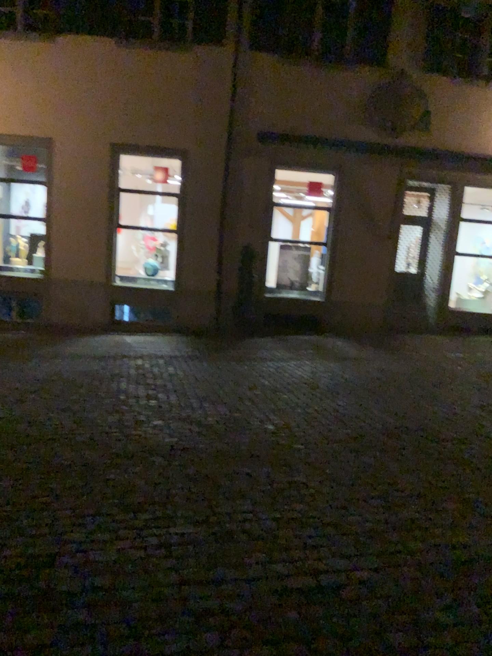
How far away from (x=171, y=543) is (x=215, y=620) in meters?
0.73

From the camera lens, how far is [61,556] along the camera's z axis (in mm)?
2928

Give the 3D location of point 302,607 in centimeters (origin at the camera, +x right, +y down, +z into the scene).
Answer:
(27, 133, 256)

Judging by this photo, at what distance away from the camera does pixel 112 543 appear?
10.1ft

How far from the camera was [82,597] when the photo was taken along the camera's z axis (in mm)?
2578

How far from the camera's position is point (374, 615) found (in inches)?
98.5

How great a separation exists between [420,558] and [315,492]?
1013 mm

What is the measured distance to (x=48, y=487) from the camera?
3855 millimetres

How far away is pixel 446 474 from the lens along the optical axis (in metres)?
4.31

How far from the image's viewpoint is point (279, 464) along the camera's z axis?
4465 millimetres

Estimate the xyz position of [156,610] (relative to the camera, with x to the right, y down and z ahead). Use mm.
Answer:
(-402, 1311, 2490)

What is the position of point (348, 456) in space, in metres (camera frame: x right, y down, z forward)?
(0.88, 1.15, 4.67)

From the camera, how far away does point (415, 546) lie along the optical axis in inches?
124

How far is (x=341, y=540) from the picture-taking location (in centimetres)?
319
